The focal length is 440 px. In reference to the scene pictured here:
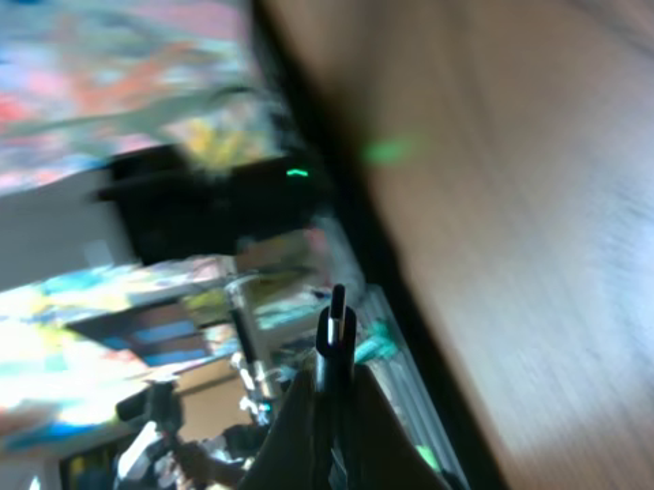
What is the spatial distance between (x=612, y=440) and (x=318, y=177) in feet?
0.76

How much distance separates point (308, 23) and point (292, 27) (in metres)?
0.04

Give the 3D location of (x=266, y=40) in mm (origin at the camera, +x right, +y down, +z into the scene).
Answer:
(-54, -182, 389)

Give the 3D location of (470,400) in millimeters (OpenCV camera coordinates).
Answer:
(86, 94, 266)

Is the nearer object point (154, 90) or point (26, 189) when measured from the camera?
point (26, 189)

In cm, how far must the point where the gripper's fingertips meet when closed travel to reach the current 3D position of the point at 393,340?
21.6

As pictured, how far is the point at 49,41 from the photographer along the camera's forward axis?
78.5 cm

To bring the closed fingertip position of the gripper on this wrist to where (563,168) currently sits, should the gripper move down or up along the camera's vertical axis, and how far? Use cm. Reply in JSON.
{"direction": "up", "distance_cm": 6.2}

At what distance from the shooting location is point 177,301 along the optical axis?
1.76m

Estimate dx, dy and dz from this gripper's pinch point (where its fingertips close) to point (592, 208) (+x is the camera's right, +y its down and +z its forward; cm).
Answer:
(9.1, -4.7, 5.5)

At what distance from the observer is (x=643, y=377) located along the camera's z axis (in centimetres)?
15.0

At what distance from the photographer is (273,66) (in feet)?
1.24

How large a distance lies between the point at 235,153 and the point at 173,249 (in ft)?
3.37

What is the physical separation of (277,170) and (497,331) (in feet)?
0.63

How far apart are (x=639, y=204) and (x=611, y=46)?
47mm

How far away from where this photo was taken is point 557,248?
0.17 m

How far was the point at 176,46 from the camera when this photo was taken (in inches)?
35.21

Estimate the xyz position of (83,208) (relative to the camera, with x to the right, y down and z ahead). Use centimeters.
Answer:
(-15.8, -2.4, 28.4)

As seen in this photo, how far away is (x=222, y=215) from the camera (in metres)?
0.31

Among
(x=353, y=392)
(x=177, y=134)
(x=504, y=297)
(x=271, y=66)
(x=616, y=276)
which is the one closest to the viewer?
(x=353, y=392)

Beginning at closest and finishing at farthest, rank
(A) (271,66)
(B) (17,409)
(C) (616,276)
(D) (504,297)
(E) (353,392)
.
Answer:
(E) (353,392)
(C) (616,276)
(D) (504,297)
(A) (271,66)
(B) (17,409)

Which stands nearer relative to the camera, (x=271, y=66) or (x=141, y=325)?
(x=271, y=66)

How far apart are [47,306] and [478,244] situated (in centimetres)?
199.6

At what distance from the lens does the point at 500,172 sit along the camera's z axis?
186 millimetres

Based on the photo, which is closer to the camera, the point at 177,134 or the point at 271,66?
the point at 271,66

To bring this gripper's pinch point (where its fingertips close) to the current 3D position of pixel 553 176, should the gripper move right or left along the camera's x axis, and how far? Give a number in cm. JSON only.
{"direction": "right", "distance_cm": 8.4}

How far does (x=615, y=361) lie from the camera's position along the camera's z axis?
0.16 meters
